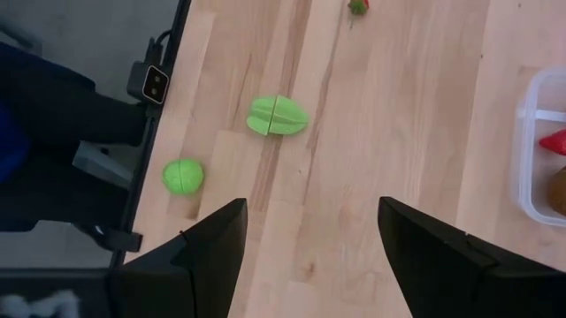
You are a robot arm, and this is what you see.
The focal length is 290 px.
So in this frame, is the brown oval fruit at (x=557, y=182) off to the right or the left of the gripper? Right.
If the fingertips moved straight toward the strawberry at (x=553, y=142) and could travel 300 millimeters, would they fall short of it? Yep.
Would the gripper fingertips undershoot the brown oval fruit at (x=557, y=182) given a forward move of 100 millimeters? Yep.
